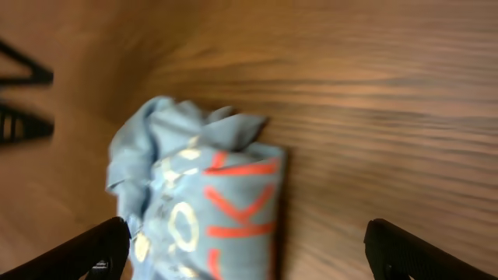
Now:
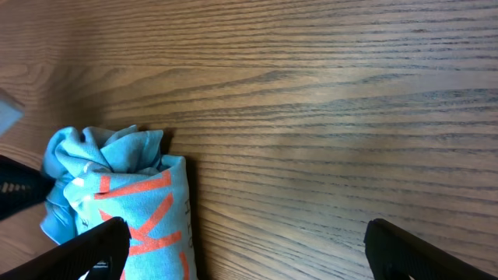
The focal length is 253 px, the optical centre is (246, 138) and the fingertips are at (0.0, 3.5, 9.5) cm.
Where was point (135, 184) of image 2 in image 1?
[246, 166]
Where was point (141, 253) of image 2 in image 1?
[239, 236]
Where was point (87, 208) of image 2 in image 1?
[186, 183]
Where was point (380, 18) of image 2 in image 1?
out of view
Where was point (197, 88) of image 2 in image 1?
[304, 81]
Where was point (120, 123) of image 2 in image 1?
[206, 102]
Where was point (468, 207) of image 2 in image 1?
out of view
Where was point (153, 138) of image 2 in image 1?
[254, 123]
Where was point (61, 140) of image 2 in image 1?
[158, 108]
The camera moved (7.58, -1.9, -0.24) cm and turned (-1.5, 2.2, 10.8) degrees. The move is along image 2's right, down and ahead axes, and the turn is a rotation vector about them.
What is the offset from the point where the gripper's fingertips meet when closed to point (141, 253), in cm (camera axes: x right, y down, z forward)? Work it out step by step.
In image 1: (239, 236)
Lens distortion: small
Without the rotation = (239, 236) rotated by (1.5, -2.2, -10.8) degrees = (247, 229)
Disparity in x = 247 − 141 = 106 px
Pixels from centre = 247 − 246 = 1 px
Depth = (focal length × move right − pixels from centre × move ahead) ÷ disparity = (253 × 7.58 − 1 × (-0.24)) ÷ 106 = (1917.74 − (-0.24)) ÷ 106 = 1917.98 ÷ 106 = 18.1 cm
Right of the camera = (x − centre x) × depth ÷ focal length = (141 − 246) × 18.1 ÷ 253 = -7.5 cm
Down from the camera = (y − centre y) × depth ÷ focal length = (253 − 138) × 18.1 ÷ 253 = 8.2 cm
From the fingertips = (right, down, depth) − fingertips = (-7.5, 8.2, 18.1) − (0.0, 3.5, 9.5) = (-7.5, 4.7, 8.6) cm
If I closed now, would that point be between the fingertips? no
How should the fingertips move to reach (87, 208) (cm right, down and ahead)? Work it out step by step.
In image 1: (186, 183)
Lens distortion: small
Without the rotation = (186, 183) rotated by (1.5, -2.2, -10.8) degrees = (185, 188)
Disparity in x = 185 − 87 = 98 px
Pixels from centre = 185 − 246 = -61 px
Depth = (focal length × move right − pixels from centre × move ahead) ÷ disparity = (253 × 7.58 − (-61) × (-0.24)) ÷ 98 = (1917.74 − 14.64) ÷ 98 = 1903.1 ÷ 98 = 19.4 cm
Right of the camera = (x − centre x) × depth ÷ focal length = (87 − 246) × 19.4 ÷ 253 = -12.2 cm
Down from the camera = (y − centre y) × depth ÷ focal length = (208 − 138) × 19.4 ÷ 253 = 5.4 cm
From the fingertips = (right, down, depth) − fingertips = (-12.2, 5.4, 19.4) − (0.0, 3.5, 9.5) = (-12.2, 1.9, 9.9) cm
If I closed now, would that point be between the fingertips? no
